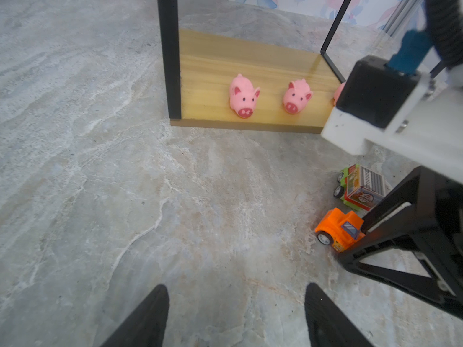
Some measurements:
For a two-finger grasp, how wide is the pink figurine near (297,96)? Report lengths in centimetres.
2.9cm, roughly.
Check the length of the pink figurine near (297,96). Report lengths in centimetres.
I'd guess 4.4cm.
In this picture, how far from the camera is the orange car? Report lengths in centimetres.
I'd estimate 17.3cm.
Please work out how wide the pink toy near (244,96) is. Report lengths in centimetres.
Approximately 3.4cm.
Report the point-to-point distance between the pink toy near (244,96) and the pink figurine near (297,96). Report lengths in centimetres.
Roughly 7.4cm.
